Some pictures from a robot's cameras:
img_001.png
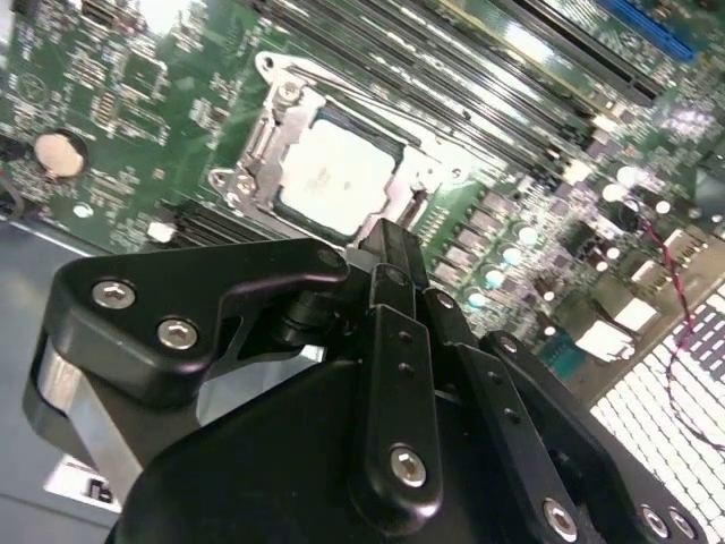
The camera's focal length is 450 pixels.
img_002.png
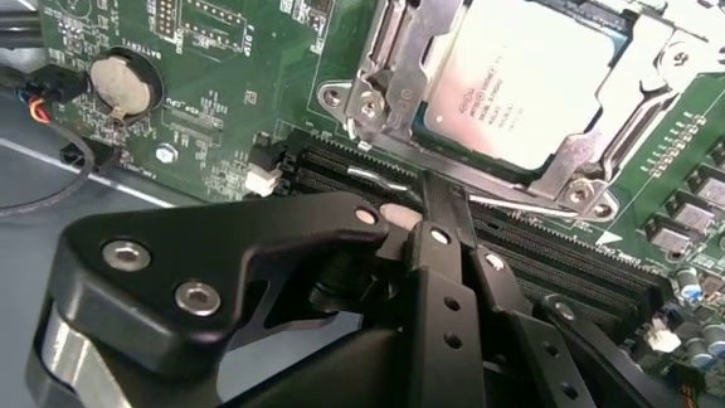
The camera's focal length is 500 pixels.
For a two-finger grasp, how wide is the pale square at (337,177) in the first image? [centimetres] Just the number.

4.9

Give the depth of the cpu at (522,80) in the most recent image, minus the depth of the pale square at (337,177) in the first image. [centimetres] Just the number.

-6.7

